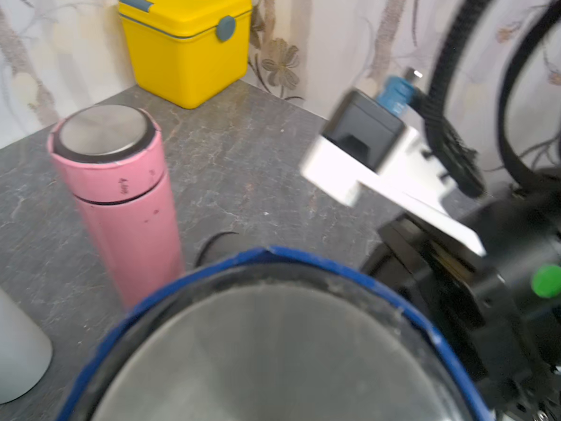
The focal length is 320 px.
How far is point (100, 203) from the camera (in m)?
0.200
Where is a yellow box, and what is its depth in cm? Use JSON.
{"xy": [185, 16], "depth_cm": 51.0}
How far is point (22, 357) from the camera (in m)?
0.266
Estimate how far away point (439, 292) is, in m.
0.149
